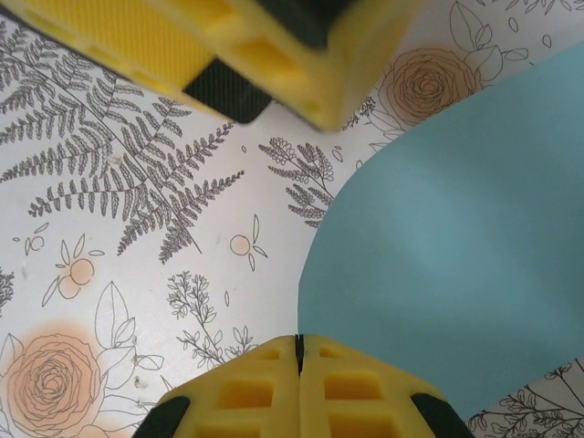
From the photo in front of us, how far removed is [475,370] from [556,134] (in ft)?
0.316

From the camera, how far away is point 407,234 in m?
0.139

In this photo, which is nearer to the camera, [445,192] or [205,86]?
[205,86]

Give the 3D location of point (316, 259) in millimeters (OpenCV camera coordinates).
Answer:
(8, 16, 141)

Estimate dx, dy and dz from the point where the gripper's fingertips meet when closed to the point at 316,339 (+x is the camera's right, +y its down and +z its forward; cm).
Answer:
(0.4, -0.6, -0.7)

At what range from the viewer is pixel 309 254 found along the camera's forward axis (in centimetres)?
14.2

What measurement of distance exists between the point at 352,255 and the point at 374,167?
0.122 feet

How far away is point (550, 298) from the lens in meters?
0.129

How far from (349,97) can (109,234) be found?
4.98 inches

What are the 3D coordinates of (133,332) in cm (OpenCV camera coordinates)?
(-6.4, 4.5, 14.0)

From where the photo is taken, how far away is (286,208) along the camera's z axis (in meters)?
0.145

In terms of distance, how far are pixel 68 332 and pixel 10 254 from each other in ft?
0.144

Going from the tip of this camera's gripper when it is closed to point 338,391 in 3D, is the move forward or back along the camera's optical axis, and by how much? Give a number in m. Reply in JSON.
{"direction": "back", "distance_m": 0.022}

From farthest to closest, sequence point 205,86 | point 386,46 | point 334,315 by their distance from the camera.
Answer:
point 334,315 → point 205,86 → point 386,46

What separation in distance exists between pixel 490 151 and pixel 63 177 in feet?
0.592

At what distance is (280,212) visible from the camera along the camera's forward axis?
145mm

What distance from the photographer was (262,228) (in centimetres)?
14.4

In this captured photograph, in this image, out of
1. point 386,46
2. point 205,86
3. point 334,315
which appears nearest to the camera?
point 386,46

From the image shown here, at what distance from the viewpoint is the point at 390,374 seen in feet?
0.228

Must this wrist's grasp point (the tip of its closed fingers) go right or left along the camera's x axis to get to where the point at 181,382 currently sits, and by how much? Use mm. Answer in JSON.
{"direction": "left", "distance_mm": 44}

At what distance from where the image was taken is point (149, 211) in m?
0.149

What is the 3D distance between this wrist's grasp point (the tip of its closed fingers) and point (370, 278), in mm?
54

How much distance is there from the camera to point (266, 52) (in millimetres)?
57

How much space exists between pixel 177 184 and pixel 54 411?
10.0cm

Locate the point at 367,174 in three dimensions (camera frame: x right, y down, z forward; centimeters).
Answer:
(3.0, -1.8, 14.6)

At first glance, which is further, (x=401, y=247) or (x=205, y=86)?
(x=401, y=247)
